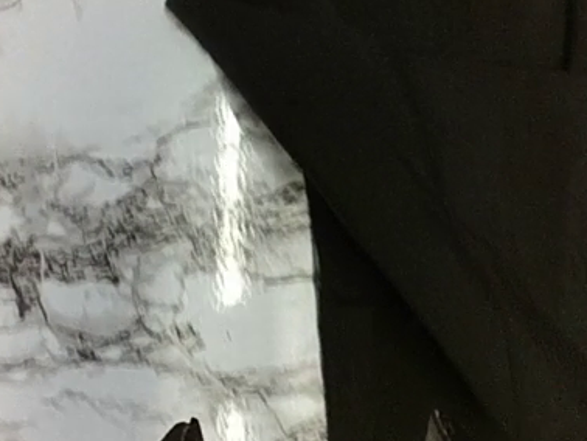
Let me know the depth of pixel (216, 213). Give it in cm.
21.0
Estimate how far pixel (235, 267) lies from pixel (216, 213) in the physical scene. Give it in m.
0.023
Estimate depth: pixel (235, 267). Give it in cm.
21.1
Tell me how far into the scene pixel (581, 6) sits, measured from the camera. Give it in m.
0.245
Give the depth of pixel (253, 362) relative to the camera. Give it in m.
0.210
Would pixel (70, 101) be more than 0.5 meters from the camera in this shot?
no
